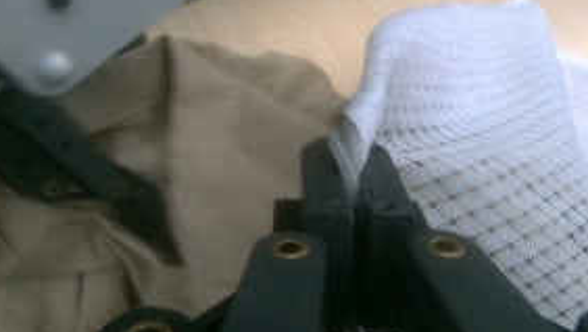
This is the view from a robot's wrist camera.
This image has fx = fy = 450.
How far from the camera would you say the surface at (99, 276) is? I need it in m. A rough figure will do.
0.22 m

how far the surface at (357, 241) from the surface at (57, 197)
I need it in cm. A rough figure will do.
12 cm

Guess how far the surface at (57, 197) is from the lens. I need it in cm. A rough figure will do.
16 cm

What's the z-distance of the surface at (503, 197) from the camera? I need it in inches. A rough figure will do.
7 in

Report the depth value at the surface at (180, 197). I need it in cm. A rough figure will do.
23 cm

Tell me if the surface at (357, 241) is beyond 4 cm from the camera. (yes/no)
yes

